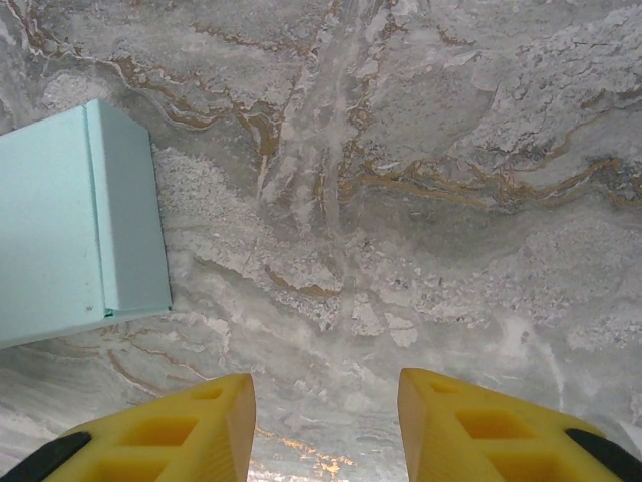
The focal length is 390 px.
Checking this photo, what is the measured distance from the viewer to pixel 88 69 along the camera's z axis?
9.42 inches

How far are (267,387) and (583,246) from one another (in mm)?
154

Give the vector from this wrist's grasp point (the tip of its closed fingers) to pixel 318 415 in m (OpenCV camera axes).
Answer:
(-0.003, 0.046, 0.089)

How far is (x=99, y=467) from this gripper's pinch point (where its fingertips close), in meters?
0.05

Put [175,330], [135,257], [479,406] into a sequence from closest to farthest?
[479,406], [135,257], [175,330]

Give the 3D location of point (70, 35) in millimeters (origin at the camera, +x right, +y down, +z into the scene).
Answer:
(-159, -130, 245)

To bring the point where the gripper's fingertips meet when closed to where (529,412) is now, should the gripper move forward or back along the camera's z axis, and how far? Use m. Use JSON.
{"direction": "back", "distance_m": 0.024}

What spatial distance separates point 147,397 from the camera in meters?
0.21

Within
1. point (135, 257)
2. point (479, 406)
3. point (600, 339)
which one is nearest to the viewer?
point (479, 406)

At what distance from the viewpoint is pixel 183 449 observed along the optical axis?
60 millimetres

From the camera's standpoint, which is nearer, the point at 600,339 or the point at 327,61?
the point at 600,339

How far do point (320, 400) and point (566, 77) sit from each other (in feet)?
0.59

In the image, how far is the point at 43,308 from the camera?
0.18m

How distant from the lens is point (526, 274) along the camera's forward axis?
0.16 metres

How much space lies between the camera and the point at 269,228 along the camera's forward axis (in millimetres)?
198

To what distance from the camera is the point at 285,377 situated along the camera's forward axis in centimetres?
18.8

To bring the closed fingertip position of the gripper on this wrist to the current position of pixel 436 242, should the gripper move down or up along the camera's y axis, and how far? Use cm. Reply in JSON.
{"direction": "up", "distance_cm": 3.5}

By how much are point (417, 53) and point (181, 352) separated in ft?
0.63

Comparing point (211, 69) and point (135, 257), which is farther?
point (211, 69)

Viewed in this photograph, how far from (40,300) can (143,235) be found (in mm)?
53

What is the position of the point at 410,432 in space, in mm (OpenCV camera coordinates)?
(19, 41, 83)

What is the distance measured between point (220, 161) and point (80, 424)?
0.546 feet

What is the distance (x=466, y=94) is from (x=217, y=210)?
5.29 inches

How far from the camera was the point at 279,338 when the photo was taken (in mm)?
191

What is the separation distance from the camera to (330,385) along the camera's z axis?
0.18m

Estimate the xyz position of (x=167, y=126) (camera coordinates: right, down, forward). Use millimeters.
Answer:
(-88, -65, 220)

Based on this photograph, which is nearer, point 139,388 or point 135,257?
point 135,257
